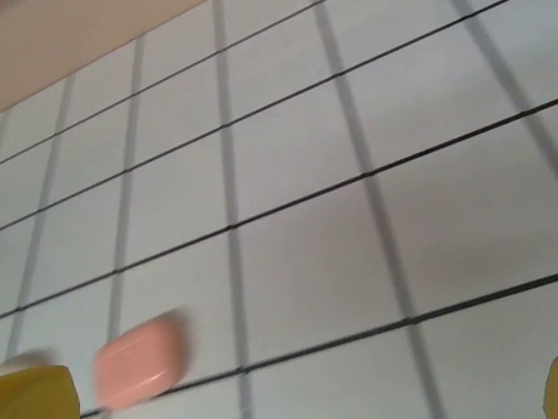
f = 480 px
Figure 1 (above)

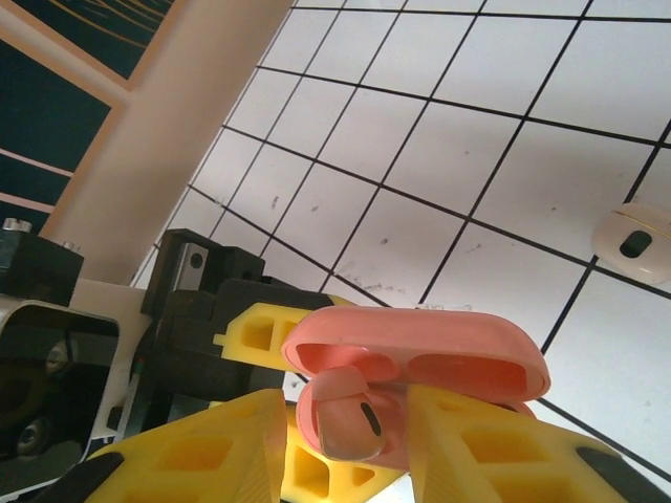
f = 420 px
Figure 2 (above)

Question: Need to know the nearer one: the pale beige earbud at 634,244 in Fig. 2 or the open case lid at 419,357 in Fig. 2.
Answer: The open case lid.

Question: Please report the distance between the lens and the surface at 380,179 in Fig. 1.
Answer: Approximately 11.8 in.

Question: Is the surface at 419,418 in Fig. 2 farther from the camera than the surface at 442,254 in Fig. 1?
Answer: No.

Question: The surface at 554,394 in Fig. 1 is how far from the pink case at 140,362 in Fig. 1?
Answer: Approximately 9.9 in.

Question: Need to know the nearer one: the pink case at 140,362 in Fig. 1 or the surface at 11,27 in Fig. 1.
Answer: The pink case at 140,362 in Fig. 1.

